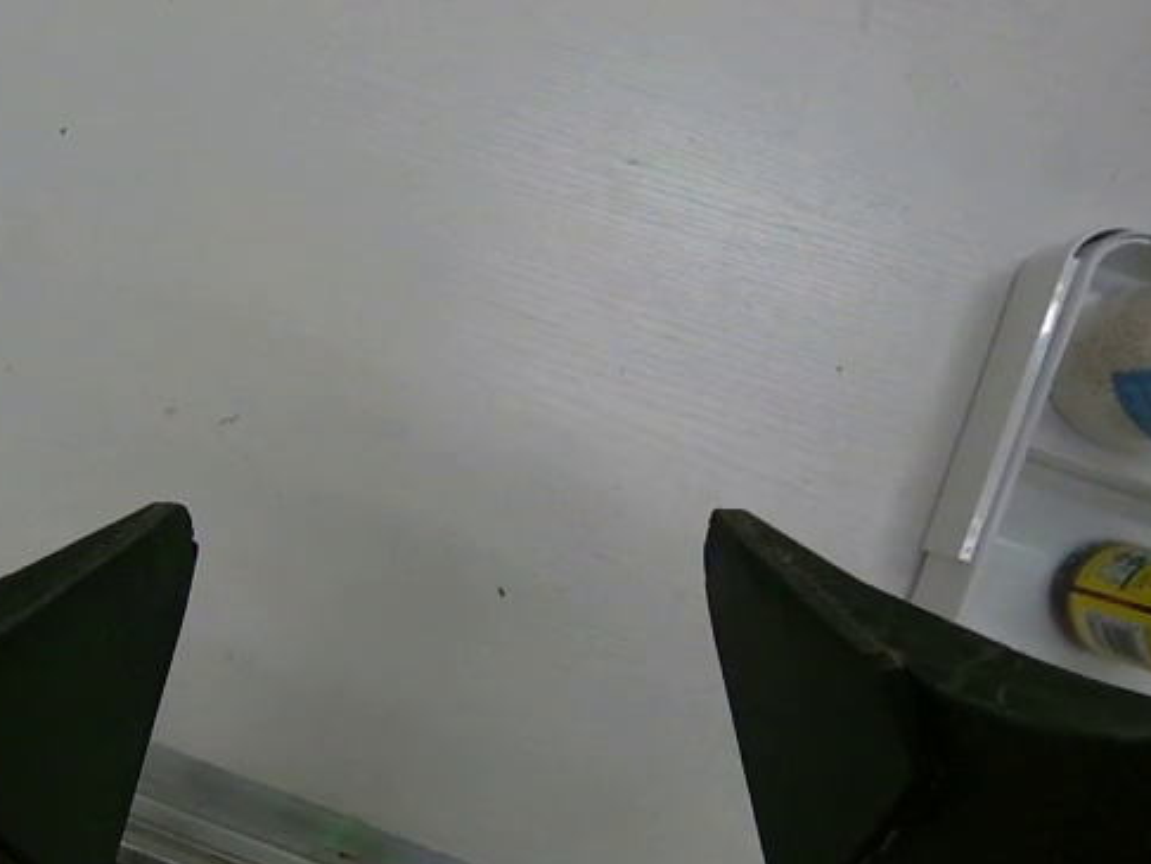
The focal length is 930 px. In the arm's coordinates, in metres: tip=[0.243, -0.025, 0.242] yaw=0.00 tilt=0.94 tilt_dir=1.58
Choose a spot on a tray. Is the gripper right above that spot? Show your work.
Tray: at (1033, 491)
Spot straight below the gripper: (479, 498)
Gap right in the image ≈ 0.217 m
Gap up in the image ≈ 0.002 m
Image right, in the arm's axes = (cos(yaw), sin(yaw)) = (cos(0.00), sin(0.00)) = (1.000, 0.000)
Image up, in the arm's axes = (-sin(yaw), cos(yaw)) = (0.000, 1.000)
Move = gap right × image right + gap up × image up = 0.217 × (1.000, 0.000) + 0.002 × (0.000, 1.000) = (0.217, 0.002) m
New position = tip + move = (0.243, -0.025) + (0.217, 0.002) = (0.460, -0.023) m
Length of the move = √(0.217² + 0.002²) = 0.217 m
Lined up (within 0.02 m)? 0.217 ≥ 0.02, so no
